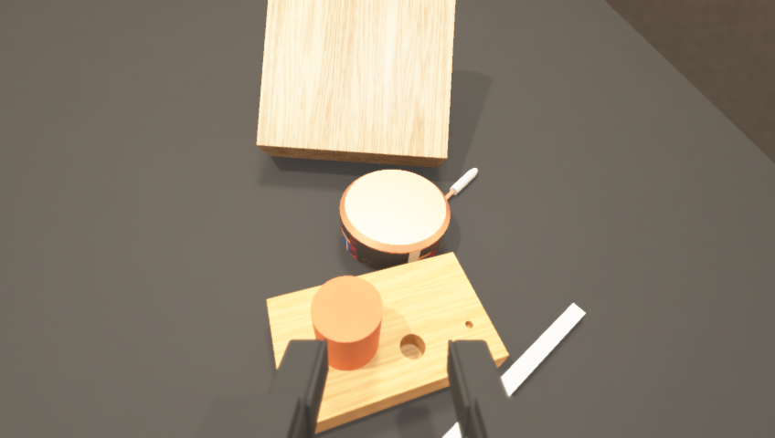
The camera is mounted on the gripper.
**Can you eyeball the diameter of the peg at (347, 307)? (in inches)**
1.5

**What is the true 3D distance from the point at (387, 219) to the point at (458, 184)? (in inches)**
3.9

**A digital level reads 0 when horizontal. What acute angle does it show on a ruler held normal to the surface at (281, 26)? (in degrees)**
52

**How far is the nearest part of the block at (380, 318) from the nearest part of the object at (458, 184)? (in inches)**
2.7

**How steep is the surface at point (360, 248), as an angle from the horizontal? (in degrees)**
90

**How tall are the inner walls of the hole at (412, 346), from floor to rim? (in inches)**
0.6

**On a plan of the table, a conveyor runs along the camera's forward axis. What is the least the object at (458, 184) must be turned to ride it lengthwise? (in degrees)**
35

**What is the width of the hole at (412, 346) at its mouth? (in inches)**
0.6

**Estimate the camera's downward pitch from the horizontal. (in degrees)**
49

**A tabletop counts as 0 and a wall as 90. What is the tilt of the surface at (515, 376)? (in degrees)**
0

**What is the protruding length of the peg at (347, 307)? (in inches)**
1.6

